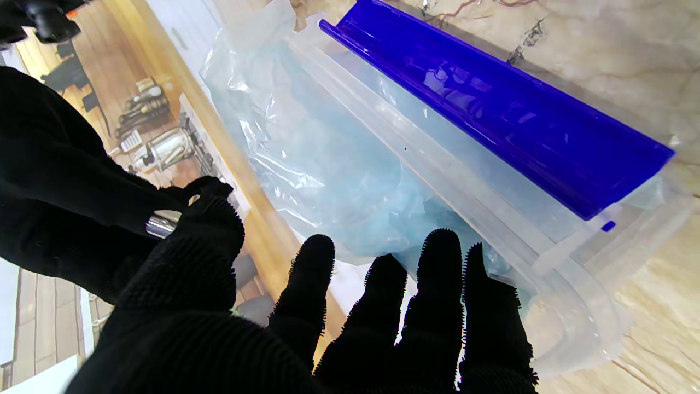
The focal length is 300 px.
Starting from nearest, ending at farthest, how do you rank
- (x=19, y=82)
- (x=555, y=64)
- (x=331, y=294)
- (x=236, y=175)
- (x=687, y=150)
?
(x=687, y=150) < (x=555, y=64) < (x=19, y=82) < (x=331, y=294) < (x=236, y=175)

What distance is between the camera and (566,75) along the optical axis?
0.369 ft

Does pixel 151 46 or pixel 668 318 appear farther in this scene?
pixel 151 46

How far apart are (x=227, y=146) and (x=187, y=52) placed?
1.007 feet

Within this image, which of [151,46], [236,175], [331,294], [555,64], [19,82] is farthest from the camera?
[151,46]

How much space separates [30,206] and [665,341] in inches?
11.89

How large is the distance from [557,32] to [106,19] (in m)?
1.05

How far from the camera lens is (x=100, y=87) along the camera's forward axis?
0.69m

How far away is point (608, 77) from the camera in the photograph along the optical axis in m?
0.10

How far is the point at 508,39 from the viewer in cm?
12.5

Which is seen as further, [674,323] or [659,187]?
[674,323]

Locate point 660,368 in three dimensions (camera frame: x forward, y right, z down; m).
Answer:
(0.143, 0.156, 0.079)

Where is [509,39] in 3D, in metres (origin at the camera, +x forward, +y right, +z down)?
(0.124, 0.070, -0.070)

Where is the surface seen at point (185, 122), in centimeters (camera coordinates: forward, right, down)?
(64.5, -34.0, -18.2)

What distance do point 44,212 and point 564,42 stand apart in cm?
23.6

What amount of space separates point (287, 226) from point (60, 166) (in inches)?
16.05

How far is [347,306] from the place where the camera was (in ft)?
1.44

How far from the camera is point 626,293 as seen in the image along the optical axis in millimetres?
138

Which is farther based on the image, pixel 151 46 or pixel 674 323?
pixel 151 46

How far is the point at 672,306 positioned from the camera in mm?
122

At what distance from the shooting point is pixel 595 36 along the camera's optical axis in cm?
9.8

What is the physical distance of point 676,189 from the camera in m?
0.10

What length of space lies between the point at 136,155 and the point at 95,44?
0.38 metres
